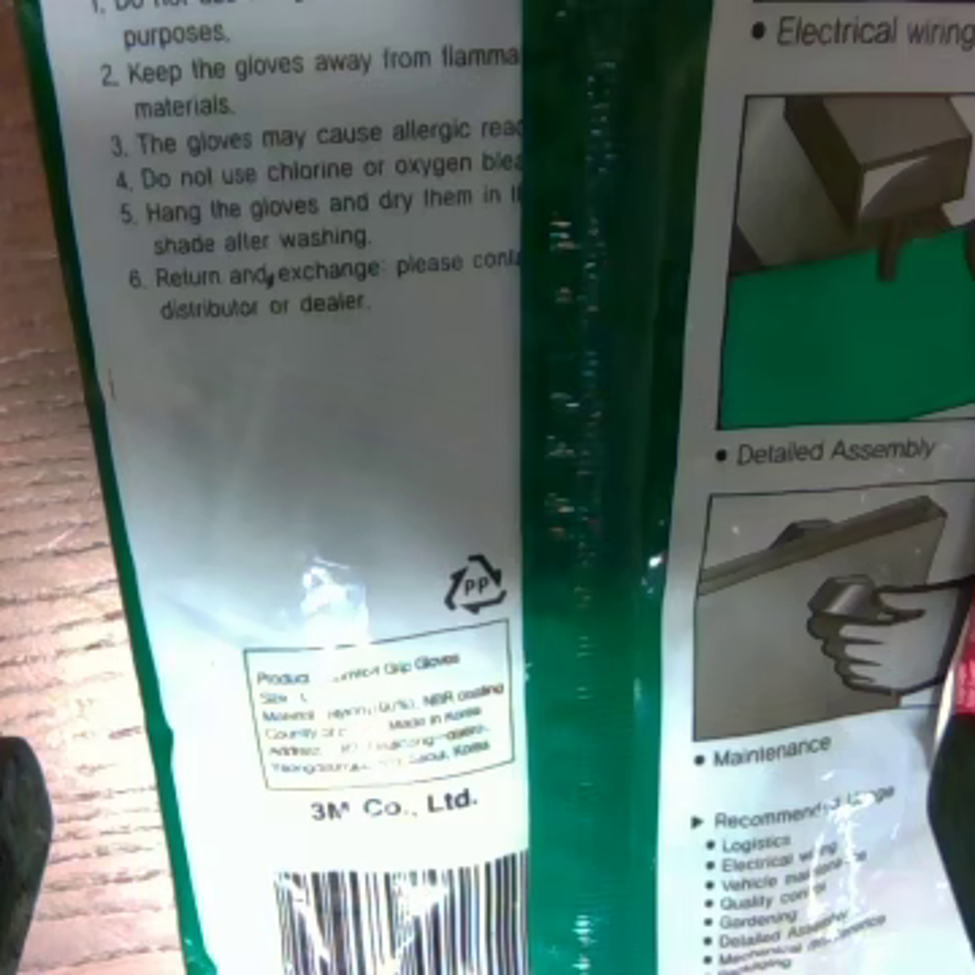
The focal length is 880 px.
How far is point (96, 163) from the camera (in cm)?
9.4
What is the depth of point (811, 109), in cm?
9.5
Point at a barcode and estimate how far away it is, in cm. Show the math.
Position in the image: (421, 922)
Edge pixels: (280, 919), (524, 913)
Apparent size = sqrt((524 - 280)**2 + (919 - 913)**2) = 244 px
Physical size ~ 3.6 cm
Distance = focal length * physical size / apparent size = 880 * 3.6 / 244 = 13.0 cm
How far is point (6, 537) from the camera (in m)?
0.136
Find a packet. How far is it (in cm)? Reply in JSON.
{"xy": [283, 136], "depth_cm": 9.2}
